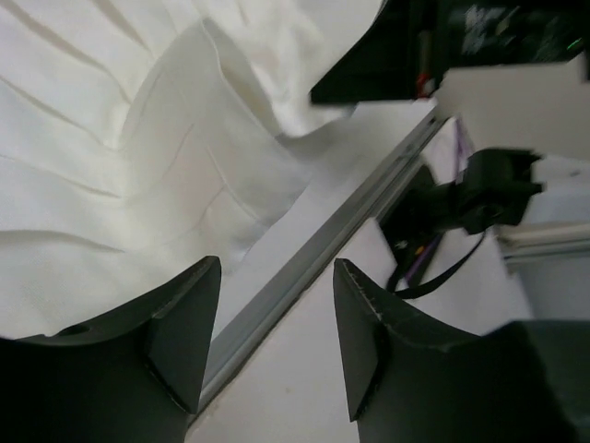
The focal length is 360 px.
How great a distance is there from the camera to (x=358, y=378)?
97 millimetres

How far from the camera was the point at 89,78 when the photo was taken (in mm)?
231

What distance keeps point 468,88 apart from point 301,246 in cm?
50.3

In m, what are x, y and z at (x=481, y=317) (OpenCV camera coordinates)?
(0.329, 0.156, 0.610)

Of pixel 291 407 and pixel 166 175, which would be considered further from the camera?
pixel 291 407

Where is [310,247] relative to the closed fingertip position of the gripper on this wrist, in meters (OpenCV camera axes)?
(0.027, 0.005, 0.202)

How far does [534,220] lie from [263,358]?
1.049 ft

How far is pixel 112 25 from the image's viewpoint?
236mm

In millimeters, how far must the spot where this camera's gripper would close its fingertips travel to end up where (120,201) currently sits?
137

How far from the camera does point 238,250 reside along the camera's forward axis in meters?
0.291

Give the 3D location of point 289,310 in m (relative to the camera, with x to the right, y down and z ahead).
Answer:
(0.002, 0.075, 0.316)

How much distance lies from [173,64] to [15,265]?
0.540 ft

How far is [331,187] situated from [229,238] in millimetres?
148

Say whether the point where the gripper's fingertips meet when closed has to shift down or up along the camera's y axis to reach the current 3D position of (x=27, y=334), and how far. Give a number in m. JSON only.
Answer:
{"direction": "down", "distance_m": 0.041}

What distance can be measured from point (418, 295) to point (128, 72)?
1.318 ft

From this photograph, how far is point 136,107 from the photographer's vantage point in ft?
0.813

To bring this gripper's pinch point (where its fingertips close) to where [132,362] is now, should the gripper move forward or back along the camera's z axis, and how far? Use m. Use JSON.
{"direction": "back", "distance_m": 0.079}

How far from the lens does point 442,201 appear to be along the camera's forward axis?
439 millimetres

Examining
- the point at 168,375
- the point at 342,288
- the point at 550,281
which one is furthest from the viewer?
the point at 550,281

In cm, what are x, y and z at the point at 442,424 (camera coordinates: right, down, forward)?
(2.2, 2.9, 5.2)

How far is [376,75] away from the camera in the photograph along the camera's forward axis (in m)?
0.287

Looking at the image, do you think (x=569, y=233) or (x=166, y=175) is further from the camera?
(x=569, y=233)

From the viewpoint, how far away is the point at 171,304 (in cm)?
9.5

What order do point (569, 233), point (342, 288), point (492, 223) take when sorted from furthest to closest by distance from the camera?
point (569, 233), point (492, 223), point (342, 288)

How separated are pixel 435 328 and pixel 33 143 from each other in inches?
9.00

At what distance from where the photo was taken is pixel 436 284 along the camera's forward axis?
49.7 centimetres
